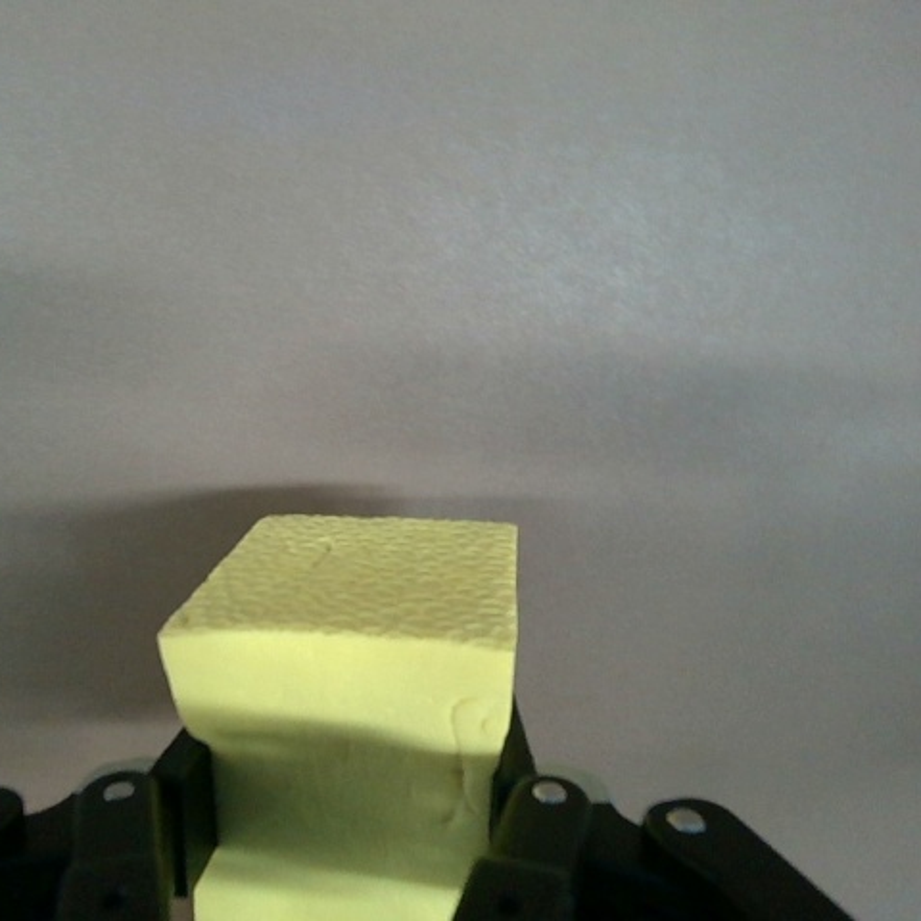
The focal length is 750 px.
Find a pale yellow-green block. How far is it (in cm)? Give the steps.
Position in the image: (338, 661)
Opposite edges: (181, 718), (507, 718)
Apparent size = 507 − 181 = 326 px
Physical size ≈ 5.4 cm
Distance from the camera = focal length × physical size / apparent size = 750 × 5.4 / 326 = 12.4 cm
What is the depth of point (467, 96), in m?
0.196
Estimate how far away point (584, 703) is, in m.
0.253
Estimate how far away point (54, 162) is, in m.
0.179
